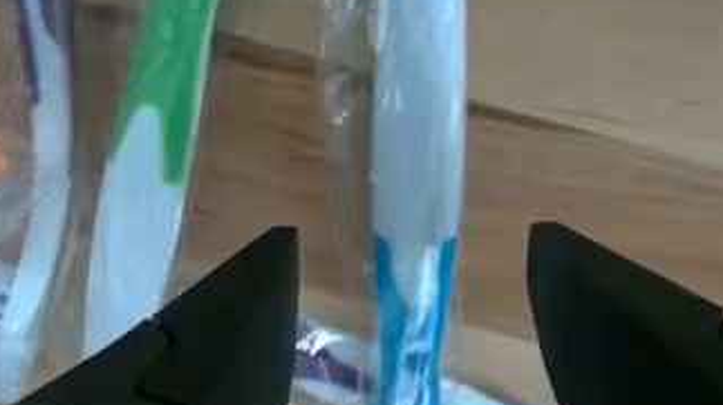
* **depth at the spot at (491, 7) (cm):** 10.9
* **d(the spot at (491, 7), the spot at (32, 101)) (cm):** 7.5
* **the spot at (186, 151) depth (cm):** 11.2
